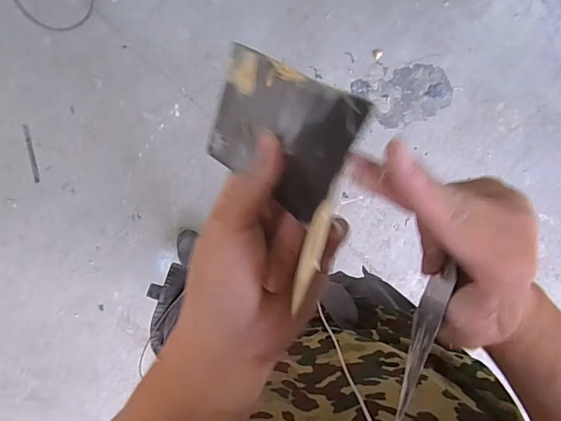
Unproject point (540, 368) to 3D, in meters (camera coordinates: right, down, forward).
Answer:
(0.157, 0.095, 0.268)

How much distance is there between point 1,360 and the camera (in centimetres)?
132.5

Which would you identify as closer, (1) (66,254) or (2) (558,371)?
(2) (558,371)

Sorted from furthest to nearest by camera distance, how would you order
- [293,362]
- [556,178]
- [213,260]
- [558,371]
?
[556,178], [293,362], [558,371], [213,260]

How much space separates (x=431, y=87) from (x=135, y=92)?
35.19 inches

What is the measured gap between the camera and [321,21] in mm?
1322

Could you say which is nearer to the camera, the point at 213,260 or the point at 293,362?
the point at 213,260

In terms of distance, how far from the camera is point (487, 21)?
131.8 cm

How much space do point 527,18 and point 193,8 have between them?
3.316ft

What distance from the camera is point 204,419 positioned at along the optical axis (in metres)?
0.254

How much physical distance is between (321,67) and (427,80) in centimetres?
32.1

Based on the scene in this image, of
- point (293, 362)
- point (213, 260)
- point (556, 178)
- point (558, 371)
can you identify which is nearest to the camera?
point (213, 260)

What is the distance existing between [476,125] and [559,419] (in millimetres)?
1166

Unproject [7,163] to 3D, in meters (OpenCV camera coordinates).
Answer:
(-0.810, -0.140, 1.309)

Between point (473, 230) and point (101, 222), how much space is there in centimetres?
131.1

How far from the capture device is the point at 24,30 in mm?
1344

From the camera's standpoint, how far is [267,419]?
11.53 inches

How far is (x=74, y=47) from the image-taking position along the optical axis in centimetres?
134.4

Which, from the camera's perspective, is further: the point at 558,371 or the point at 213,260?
the point at 558,371

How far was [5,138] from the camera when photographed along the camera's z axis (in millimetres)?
1320

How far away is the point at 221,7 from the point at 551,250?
1.209 metres

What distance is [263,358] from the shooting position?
9.63 inches

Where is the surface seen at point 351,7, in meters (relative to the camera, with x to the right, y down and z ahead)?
(0.217, -0.620, 1.329)
